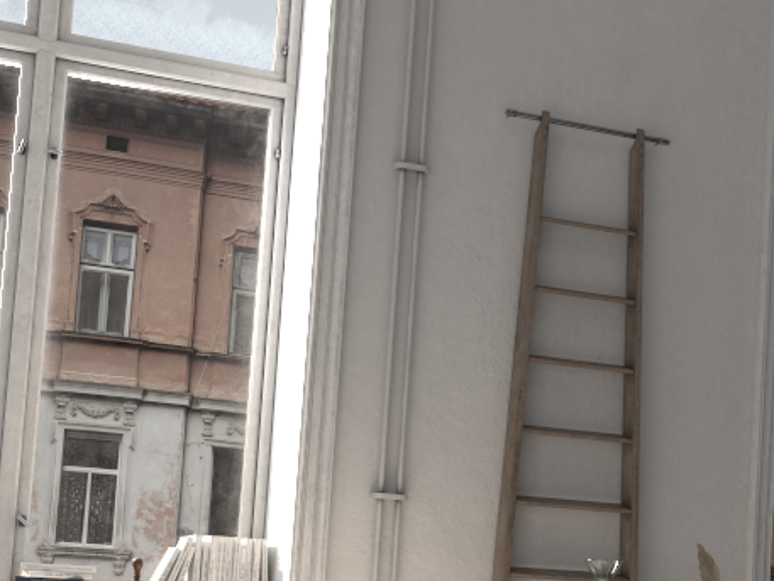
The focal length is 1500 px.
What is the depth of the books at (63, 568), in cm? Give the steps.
Endpoints: (19, 569), (97, 570)
Physical size ≈ 26.3 cm
Size in the image = √((97 - 19)² + (570 - 569)²) = 78 px
Depth = focal length · physical size / size in the image = 1500 · 26.3 / 78 = 505.8 cm
